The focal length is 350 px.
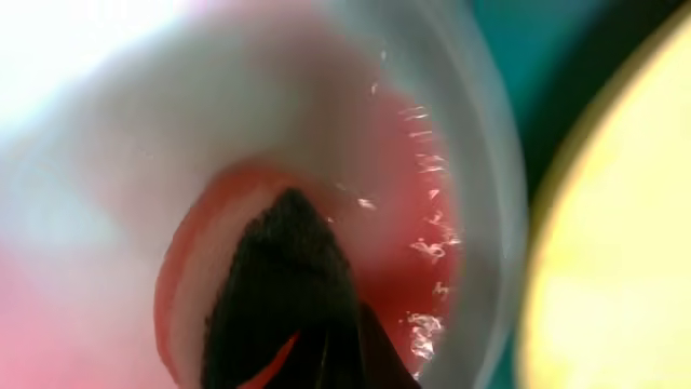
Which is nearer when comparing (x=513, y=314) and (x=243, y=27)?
(x=243, y=27)

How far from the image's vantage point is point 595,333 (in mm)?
111

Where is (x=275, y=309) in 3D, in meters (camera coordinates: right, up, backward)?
(-0.018, -0.031, -0.094)

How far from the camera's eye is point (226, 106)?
9.0cm

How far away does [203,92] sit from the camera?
0.088 meters

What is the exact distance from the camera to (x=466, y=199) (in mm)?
99

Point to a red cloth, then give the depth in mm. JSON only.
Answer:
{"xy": [400, 185], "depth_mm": 97}

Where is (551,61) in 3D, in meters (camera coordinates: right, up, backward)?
(0.057, 0.036, -0.094)

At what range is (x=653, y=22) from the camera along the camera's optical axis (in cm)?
9.3

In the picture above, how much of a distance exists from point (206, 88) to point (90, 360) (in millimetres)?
87

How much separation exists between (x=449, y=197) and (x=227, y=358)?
0.077 metres

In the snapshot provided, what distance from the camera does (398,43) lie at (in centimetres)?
8.8

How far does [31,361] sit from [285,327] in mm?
78

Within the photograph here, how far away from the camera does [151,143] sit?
9.1 cm

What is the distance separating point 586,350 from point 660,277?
0.105 feet

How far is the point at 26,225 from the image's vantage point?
0.096 meters
